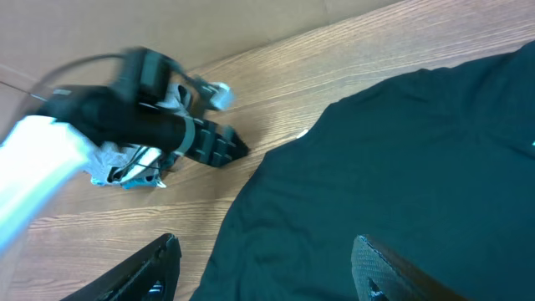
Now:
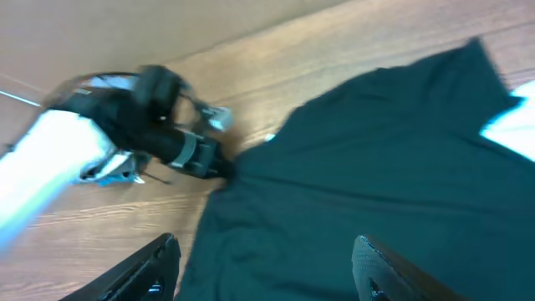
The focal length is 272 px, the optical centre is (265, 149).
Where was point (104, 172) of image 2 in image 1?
[129, 176]
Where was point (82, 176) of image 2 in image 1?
[109, 179]
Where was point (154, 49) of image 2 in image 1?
[179, 58]
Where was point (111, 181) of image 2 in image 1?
[135, 185]
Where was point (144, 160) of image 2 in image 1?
[165, 164]
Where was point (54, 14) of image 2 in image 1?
[89, 25]
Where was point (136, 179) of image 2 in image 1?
[159, 183]
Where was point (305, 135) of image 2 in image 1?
[326, 144]
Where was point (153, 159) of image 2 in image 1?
[175, 164]
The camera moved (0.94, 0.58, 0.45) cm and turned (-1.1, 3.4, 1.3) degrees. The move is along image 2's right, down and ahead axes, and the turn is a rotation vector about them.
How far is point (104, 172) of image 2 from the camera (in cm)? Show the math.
In image 1: (129, 176)
Lens distortion: small
Corrected for the turn = (129, 176) rotated by (1.1, -3.4, -1.3) degrees = (109, 175)
Parallax in x = 109 − 104 = 5 px, too small to triangulate
Depth by eye ≈ 56.4 cm
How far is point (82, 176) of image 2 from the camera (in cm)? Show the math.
In image 1: (109, 179)
Lens distortion: small
Corrected for the turn = (109, 179) rotated by (1.1, -3.4, -1.3) degrees = (88, 179)
Parallax in x = 88 − 82 = 6 px, too small to triangulate
Depth by eye ≈ 55.1 cm
